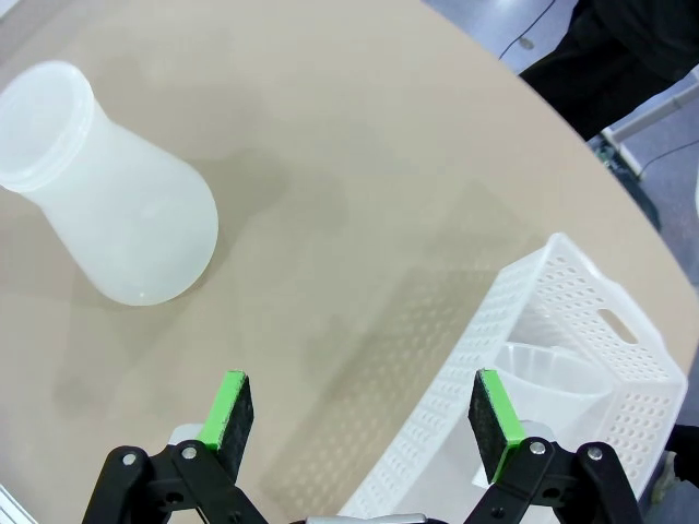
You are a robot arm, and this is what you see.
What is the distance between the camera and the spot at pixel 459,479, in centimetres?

27.1

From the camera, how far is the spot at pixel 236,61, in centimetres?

28.3

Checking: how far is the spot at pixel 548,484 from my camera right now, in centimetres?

8.3

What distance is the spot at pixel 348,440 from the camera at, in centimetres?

26.1

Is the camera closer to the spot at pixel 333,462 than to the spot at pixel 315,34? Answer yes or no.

Yes.

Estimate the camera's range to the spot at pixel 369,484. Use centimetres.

24.2

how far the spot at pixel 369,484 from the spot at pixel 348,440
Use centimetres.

3.5

